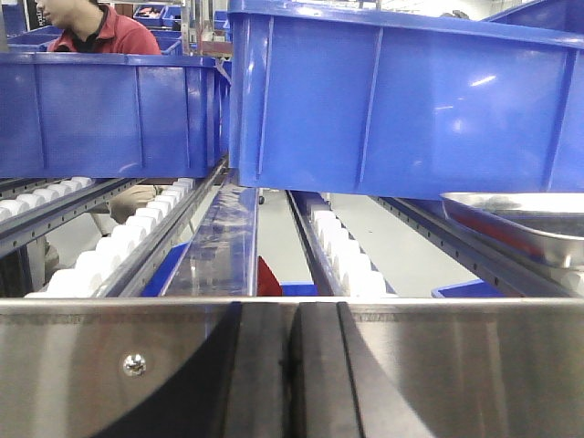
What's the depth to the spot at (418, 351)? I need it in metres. 0.156 metres
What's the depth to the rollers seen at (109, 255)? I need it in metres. 0.334 metres
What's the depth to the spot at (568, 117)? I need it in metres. 0.441 metres
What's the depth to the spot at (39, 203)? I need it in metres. 0.540 metres
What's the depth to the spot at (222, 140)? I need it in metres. 0.793 metres
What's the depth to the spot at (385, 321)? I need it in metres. 0.158 metres
